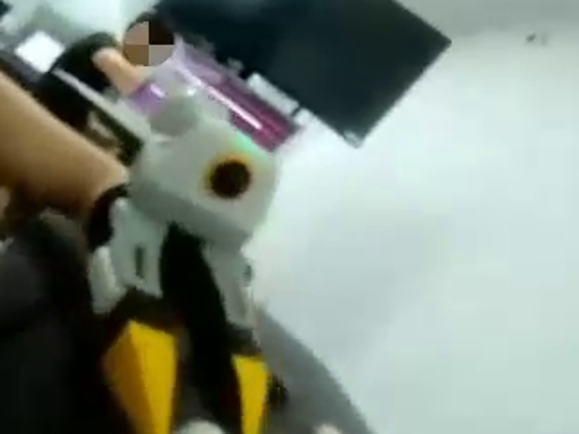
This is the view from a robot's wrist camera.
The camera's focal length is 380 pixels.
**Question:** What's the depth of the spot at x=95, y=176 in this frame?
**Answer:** Its depth is about 0.257 meters.

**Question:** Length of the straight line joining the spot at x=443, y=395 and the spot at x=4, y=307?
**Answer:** roughly 0.754 meters

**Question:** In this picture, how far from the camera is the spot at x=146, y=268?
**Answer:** 0.175 meters from the camera.

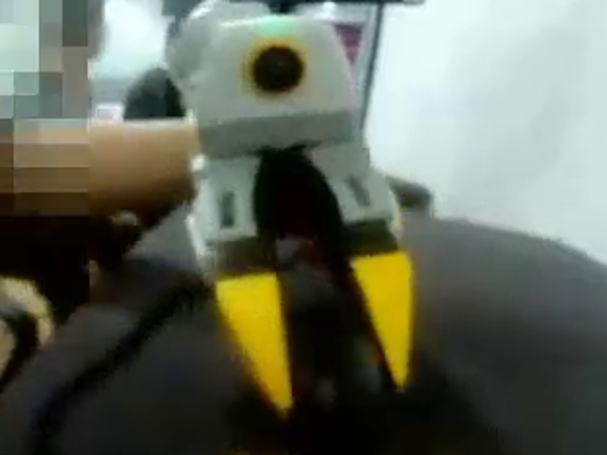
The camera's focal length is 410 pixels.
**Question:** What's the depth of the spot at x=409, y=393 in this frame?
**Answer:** Its depth is about 0.174 meters.

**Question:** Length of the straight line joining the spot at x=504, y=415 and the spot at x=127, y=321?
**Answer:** roughly 0.200 meters

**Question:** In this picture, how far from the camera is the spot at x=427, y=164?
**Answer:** 1.544 meters from the camera.

